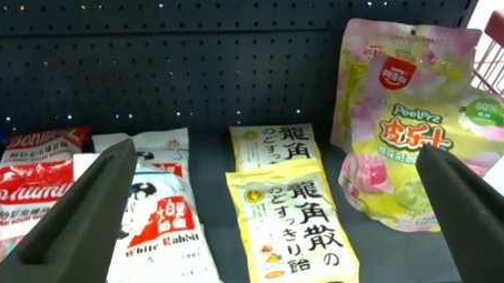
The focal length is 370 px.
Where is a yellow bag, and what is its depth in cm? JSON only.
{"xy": [300, 254], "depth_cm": 36.2}
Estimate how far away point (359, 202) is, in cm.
41.7
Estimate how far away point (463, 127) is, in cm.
32.3
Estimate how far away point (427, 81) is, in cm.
34.7
